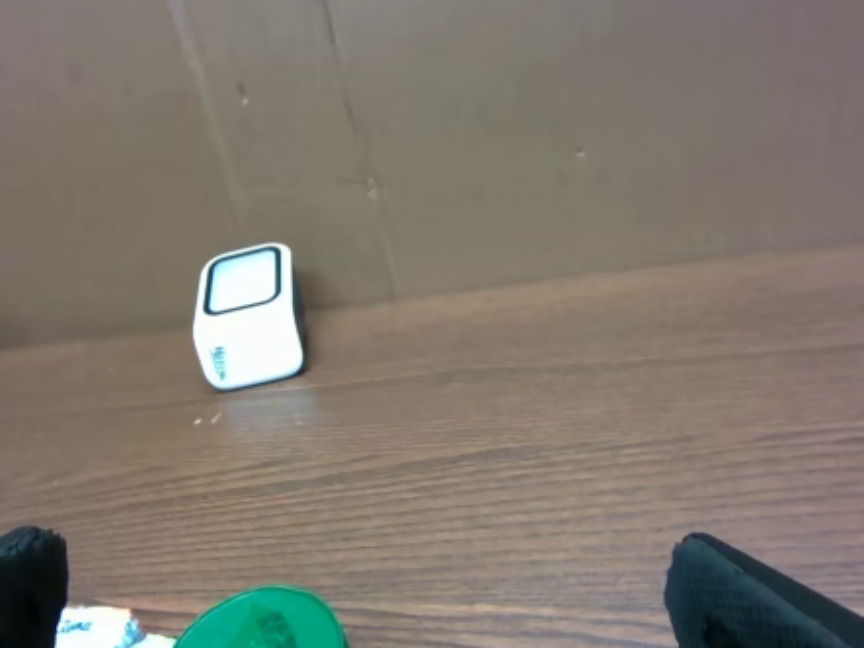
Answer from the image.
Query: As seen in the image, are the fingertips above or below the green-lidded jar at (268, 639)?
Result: above
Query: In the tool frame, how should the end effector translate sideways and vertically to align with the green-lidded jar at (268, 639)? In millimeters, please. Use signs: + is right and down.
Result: (-32, 102)
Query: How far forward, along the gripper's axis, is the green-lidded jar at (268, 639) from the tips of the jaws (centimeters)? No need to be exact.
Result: 7
